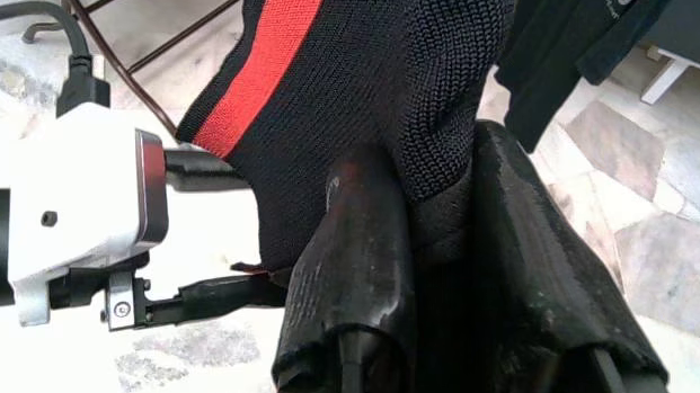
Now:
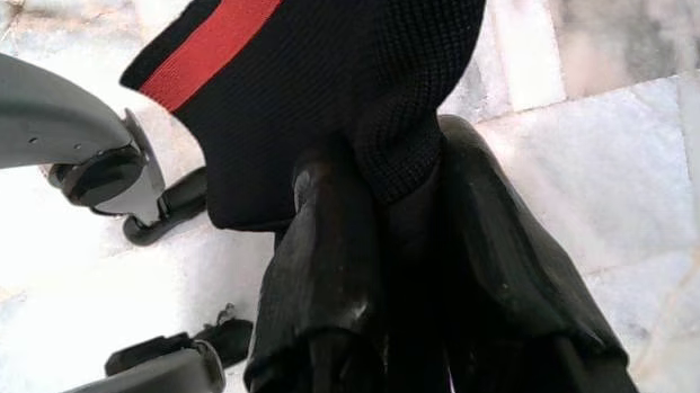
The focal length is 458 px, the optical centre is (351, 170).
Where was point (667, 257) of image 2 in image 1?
out of view
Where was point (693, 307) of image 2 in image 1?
out of view
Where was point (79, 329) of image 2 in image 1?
out of view
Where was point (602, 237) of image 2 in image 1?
out of view
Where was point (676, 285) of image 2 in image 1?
out of view
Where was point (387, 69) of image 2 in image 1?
on the gripper
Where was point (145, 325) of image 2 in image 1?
out of view
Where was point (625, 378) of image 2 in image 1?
on the gripper
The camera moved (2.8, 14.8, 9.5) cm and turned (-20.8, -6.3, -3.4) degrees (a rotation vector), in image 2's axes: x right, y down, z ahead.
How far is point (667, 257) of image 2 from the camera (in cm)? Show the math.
Match in image 1: out of view, so can't triangulate
Depth by eye ≈ 80.3 cm
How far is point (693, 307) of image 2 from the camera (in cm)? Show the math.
Match in image 1: out of view, so can't triangulate
Depth by eye ≈ 78.6 cm
